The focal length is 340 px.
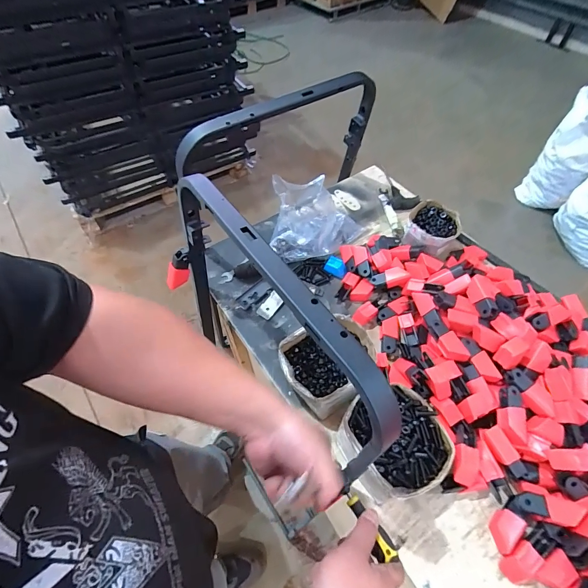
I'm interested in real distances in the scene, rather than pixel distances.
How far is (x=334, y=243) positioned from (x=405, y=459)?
49.9cm

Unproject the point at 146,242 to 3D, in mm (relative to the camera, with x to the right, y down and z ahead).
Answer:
(-805, -280, 1871)

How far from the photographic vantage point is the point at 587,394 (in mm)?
593

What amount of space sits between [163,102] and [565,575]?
2079mm

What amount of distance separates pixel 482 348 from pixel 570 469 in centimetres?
21.0

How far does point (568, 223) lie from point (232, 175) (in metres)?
2.033

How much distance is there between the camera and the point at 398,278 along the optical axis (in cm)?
74.4

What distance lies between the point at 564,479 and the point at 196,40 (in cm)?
205.3

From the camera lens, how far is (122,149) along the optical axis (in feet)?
5.894

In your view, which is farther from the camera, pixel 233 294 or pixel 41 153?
pixel 41 153

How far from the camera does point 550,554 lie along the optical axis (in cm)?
49.6

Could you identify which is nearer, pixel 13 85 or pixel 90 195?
pixel 13 85

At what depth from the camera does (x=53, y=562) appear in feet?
0.690

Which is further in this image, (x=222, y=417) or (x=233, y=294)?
(x=233, y=294)

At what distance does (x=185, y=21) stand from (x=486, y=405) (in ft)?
6.364

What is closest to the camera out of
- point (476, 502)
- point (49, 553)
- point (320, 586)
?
point (49, 553)

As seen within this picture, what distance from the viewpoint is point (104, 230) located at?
1924mm

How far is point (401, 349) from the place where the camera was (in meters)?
0.684

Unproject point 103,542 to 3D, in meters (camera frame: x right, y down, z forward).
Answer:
(-0.132, 0.172, 0.238)

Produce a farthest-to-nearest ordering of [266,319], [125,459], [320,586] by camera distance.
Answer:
[266,319] > [320,586] > [125,459]

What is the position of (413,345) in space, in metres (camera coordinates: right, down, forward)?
(0.242, 0.104, 0.693)

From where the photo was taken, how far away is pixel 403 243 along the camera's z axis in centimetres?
83.4

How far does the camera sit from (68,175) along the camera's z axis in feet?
5.535
